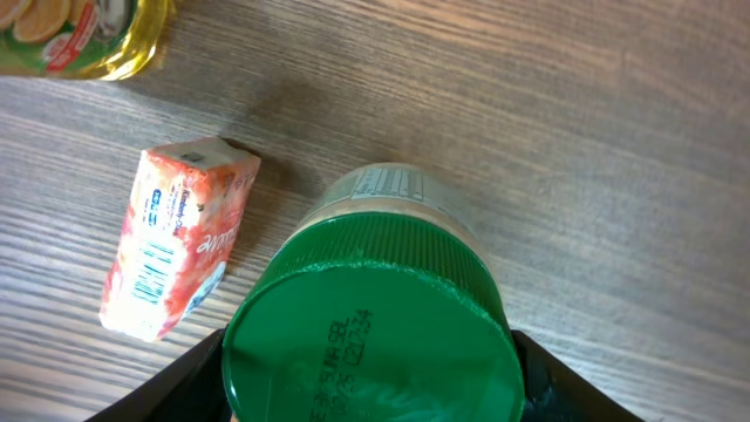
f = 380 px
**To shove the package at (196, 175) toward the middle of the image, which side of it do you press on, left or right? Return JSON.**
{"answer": "left"}

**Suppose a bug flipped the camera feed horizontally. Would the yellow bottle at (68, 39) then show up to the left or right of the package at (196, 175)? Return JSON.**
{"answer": "right"}

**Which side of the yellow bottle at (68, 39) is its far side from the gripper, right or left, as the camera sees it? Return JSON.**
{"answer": "left"}

